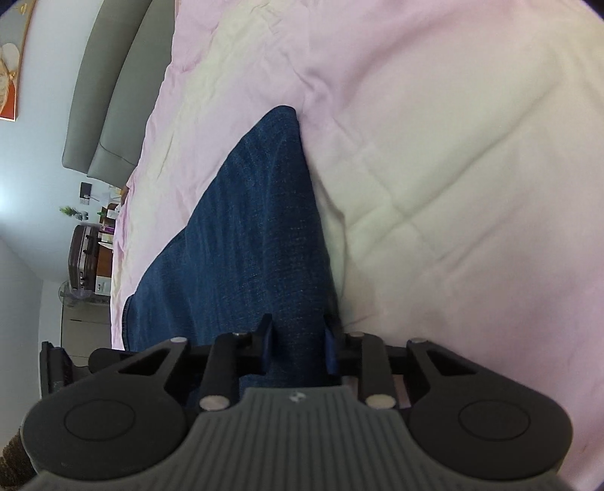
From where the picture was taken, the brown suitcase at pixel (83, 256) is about 67.2 inches away.
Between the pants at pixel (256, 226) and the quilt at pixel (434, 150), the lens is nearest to the quilt.
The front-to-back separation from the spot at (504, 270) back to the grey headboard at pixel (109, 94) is 32.1 inches.
